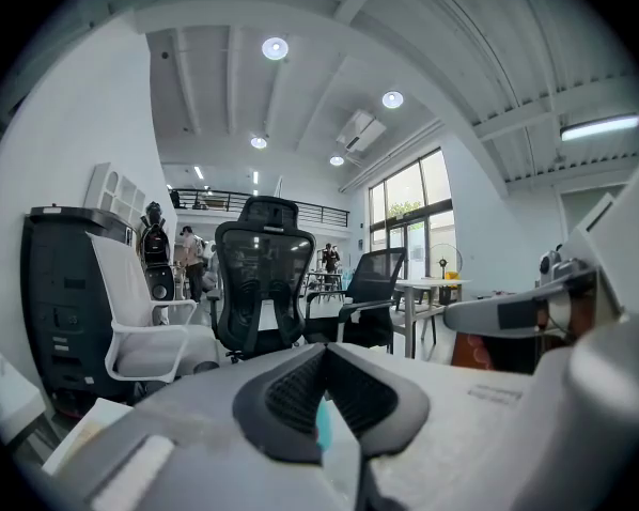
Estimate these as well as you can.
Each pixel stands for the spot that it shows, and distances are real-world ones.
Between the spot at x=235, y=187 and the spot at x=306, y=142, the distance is 3.07 meters.
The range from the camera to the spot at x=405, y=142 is 3.65 meters.
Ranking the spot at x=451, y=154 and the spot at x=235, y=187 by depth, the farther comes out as the spot at x=235, y=187.
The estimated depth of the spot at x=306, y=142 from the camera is 5.19 meters.
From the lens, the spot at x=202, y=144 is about 4.25 meters away.
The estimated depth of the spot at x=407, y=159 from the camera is 4.03 meters.
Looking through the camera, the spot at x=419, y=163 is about 3.87 meters away.
